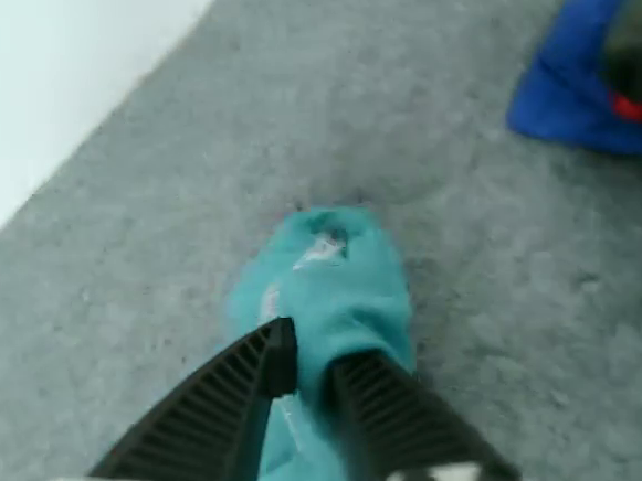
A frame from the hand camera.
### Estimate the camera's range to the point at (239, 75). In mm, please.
390 mm

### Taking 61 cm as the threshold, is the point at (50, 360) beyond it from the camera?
no

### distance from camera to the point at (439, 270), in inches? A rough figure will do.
12 in

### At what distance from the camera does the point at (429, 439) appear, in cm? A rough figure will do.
9 cm

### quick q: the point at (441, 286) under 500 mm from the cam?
yes

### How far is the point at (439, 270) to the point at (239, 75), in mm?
219 mm

